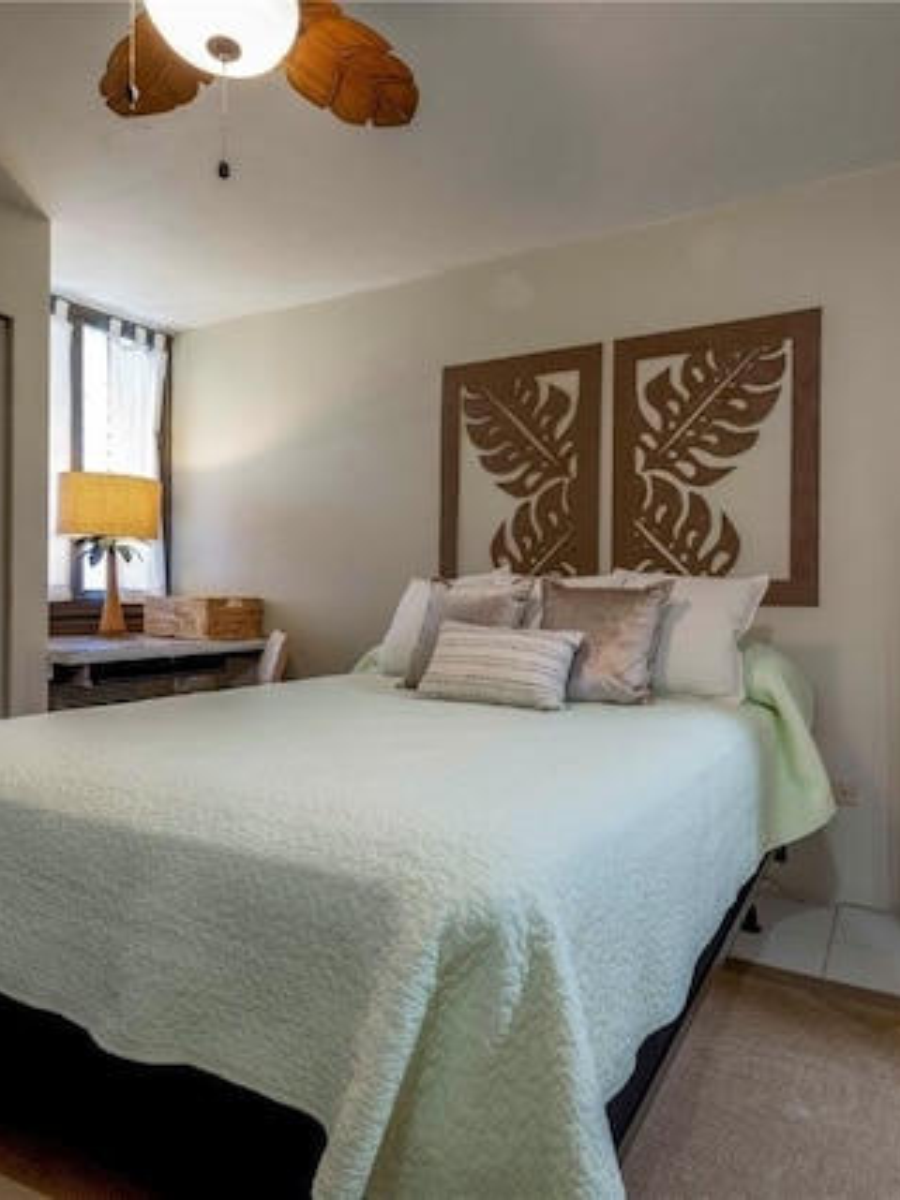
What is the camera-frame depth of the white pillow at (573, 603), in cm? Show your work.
Edges: (532, 600), (634, 616)
Physical span parallel to the image plane ≈ 33.6 cm
Span in the image = √((634 − 532)² + (616 − 600)²) = 103 px
Focal length ≈ 760 px
Depth = focal length × physical span ÷ span in the image = 760 × 33.6 ÷ 103 = 247.9 cm
